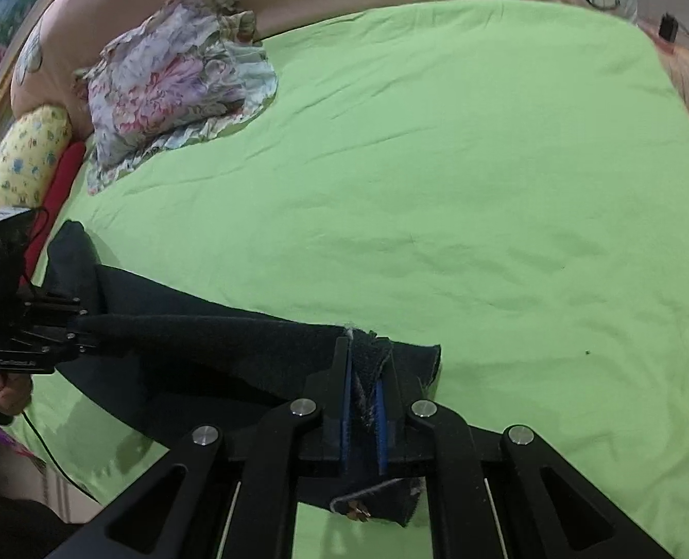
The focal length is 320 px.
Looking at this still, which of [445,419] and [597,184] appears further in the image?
[597,184]

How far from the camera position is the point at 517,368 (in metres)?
0.177

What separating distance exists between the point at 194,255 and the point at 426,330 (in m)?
0.256

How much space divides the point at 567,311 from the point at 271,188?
29.5 centimetres

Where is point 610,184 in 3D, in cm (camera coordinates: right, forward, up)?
(23.3, 19.6, 8.0)

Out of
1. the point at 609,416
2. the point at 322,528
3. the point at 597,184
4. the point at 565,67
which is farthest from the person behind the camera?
the point at 565,67

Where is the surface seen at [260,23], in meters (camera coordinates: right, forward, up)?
(-0.140, 0.366, 0.400)

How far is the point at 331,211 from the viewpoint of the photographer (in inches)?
10.92

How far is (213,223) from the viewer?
331mm

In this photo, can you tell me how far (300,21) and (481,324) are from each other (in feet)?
1.609

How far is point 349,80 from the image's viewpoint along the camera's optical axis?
0.341 meters

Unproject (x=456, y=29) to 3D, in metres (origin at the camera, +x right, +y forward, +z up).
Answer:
(0.148, 0.309, 0.339)

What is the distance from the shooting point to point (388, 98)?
31.0cm

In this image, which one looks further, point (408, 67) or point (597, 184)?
point (408, 67)

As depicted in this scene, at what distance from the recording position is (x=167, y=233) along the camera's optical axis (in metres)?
0.357

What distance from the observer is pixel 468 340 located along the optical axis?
197 mm

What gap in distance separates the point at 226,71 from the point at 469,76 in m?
0.334

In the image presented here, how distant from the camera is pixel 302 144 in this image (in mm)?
329

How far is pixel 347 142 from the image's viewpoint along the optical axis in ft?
1.003

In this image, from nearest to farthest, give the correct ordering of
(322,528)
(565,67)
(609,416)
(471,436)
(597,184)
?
(471,436) → (609,416) → (322,528) → (597,184) → (565,67)

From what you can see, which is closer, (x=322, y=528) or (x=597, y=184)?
(x=322, y=528)

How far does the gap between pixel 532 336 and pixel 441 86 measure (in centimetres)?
27.7

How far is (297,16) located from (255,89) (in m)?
0.141
